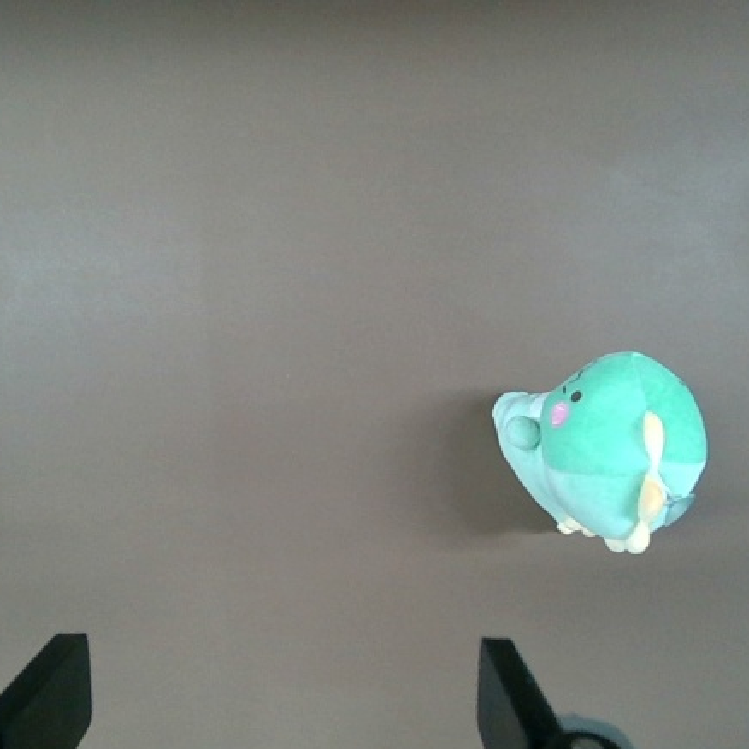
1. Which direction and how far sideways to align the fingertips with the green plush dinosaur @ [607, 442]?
right: 18.6 cm
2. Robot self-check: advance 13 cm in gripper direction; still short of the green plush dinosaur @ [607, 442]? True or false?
true
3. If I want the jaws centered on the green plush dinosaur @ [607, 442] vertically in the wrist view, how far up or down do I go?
up: 1.2 cm
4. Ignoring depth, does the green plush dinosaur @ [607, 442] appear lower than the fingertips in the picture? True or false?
false
